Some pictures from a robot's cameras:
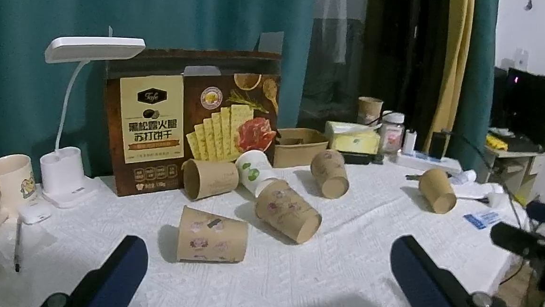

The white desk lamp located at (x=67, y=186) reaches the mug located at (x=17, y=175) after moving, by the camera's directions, 4.9 cm left, 2.4 cm up and 9.1 cm back.
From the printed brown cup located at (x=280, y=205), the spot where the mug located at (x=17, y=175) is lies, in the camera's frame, 43.5 cm left, 4.0 cm up and 6.9 cm back.
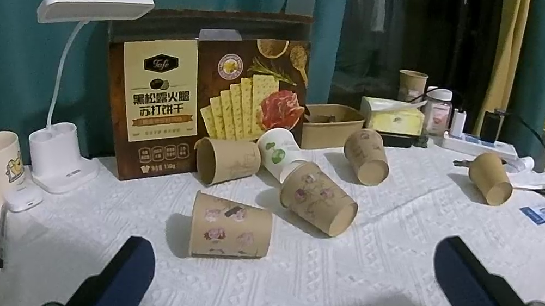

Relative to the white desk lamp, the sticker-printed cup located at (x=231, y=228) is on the right in the image.
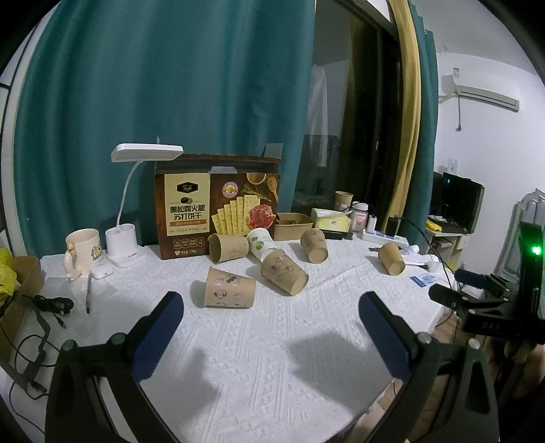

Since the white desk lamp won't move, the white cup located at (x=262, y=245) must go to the left in the image to meet it.
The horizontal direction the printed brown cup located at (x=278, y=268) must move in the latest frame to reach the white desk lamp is left.
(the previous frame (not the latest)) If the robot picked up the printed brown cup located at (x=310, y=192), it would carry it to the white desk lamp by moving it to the left in the frame.
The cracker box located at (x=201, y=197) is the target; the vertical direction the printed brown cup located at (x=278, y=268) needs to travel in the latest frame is up.
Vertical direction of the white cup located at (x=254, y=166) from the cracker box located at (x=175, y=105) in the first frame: down
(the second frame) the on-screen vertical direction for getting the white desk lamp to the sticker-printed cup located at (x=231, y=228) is down
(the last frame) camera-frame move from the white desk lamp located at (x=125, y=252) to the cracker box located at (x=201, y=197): 20.3 cm right, 13.5 cm up and 3.8 cm forward
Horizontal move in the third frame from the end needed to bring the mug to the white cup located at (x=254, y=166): right.
